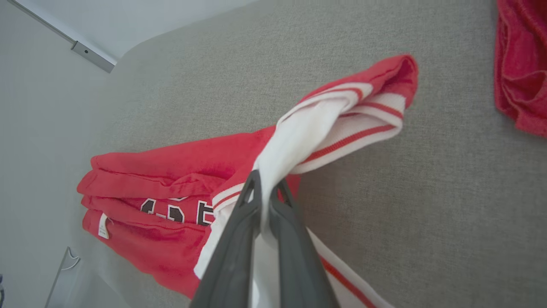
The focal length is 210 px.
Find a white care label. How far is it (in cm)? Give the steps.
Position in the image: (103, 232)
Edges: (103, 213), (103, 237)
Size in the image = 237 - 213 = 24 px
True size ~ 3.0 cm
Depth = focal length * true size / size in the image = 210 * 3.0 / 24 = 26.2 cm
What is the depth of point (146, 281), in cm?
23.5
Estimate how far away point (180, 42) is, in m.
0.358
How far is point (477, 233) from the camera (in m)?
0.115
